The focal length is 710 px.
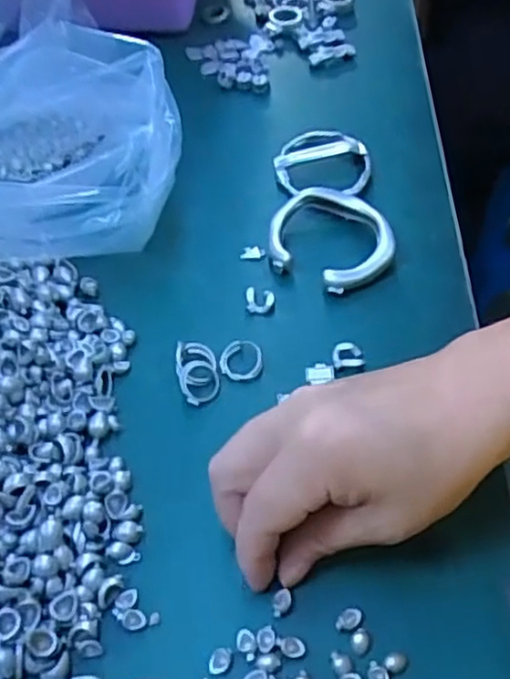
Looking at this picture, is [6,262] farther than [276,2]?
No

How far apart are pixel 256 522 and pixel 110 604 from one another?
77 millimetres

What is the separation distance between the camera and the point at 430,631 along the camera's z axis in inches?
10.86

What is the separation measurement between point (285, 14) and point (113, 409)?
0.357 m

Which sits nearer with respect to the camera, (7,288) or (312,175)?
(7,288)

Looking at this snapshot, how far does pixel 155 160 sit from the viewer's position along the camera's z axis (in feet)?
1.298

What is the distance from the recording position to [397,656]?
26.7 cm

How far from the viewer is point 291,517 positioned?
10.05 inches

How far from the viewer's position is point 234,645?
10.79 inches

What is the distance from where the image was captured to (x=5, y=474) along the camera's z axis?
0.308 m

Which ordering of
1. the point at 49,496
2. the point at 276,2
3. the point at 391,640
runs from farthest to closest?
the point at 276,2, the point at 49,496, the point at 391,640

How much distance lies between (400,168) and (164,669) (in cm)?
31.7

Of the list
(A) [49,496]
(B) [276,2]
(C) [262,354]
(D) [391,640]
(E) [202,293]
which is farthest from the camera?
(B) [276,2]

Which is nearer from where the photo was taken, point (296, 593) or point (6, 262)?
point (296, 593)

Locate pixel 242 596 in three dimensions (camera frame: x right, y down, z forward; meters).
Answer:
(-0.005, 0.106, 0.287)

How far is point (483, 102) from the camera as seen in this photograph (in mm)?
871

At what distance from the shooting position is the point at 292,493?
25.1cm

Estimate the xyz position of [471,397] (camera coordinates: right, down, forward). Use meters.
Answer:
(0.081, 0.022, 0.260)

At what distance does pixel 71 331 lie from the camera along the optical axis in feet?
1.225

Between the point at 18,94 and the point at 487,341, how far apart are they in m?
0.300

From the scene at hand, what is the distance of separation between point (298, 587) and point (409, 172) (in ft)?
0.878

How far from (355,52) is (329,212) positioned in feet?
0.543

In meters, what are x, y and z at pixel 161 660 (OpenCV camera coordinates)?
(-0.037, 0.126, 0.274)
